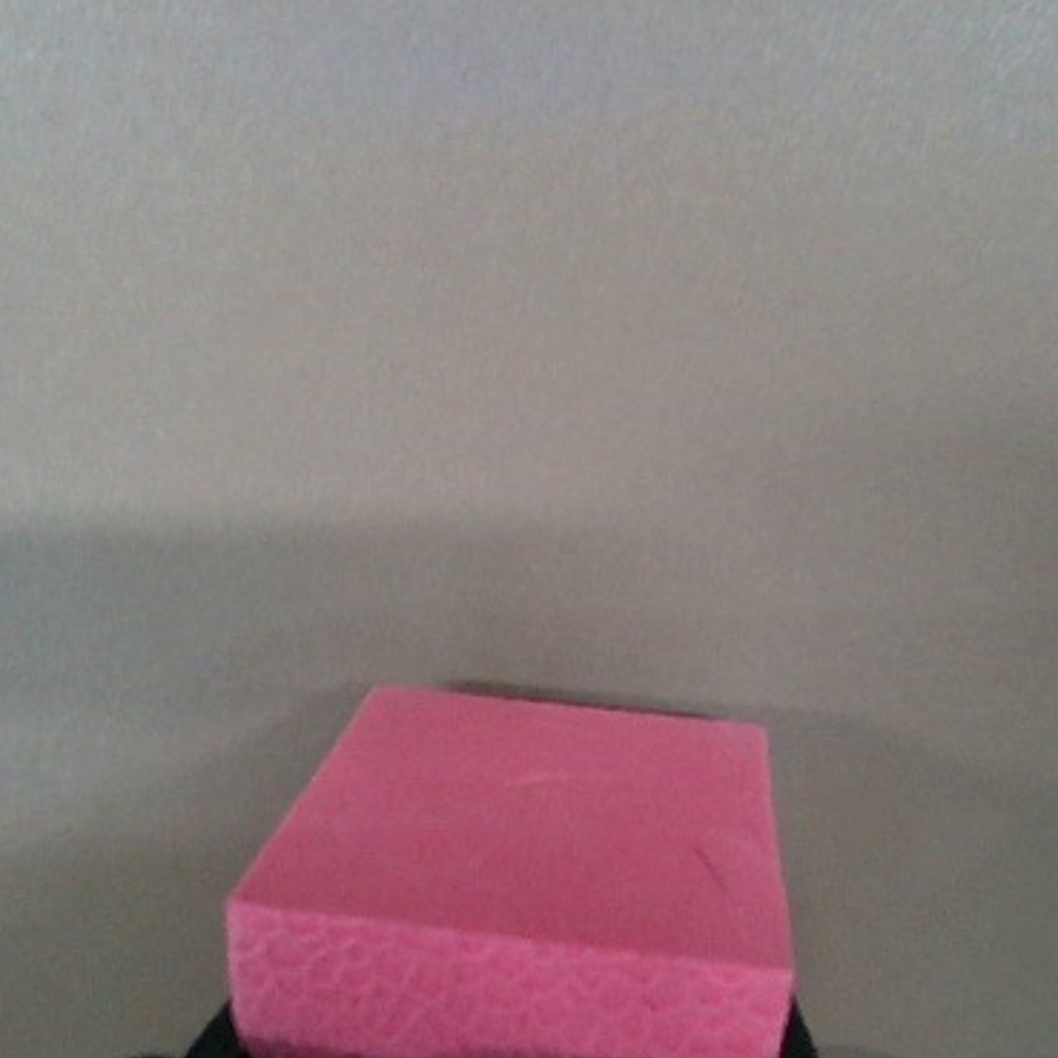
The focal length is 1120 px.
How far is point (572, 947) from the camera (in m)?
0.112
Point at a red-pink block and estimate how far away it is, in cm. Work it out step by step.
Position in the image: (511, 973)
Endpoints: (233, 982), (789, 982)
Size in the image = 789 - 233 = 556 px
Real size ≈ 5.8 cm
Depth = focal length * real size / size in the image = 1120 * 5.8 / 556 = 11.7 cm
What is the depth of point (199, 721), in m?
0.190
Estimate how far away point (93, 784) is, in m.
0.195
